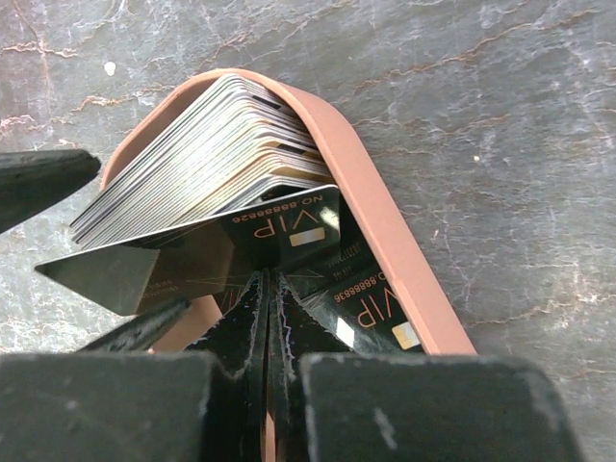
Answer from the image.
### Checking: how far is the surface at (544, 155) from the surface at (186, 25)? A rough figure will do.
Approx. 147 millimetres

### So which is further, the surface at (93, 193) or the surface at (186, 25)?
The surface at (93, 193)

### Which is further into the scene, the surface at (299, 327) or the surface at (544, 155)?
The surface at (544, 155)

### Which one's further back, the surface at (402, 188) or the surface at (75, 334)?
The surface at (75, 334)

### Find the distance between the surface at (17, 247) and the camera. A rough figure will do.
Approx. 259 millimetres

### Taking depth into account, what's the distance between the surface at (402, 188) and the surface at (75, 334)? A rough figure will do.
Approx. 217 millimetres

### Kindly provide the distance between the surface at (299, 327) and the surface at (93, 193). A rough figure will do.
Approx. 175 millimetres

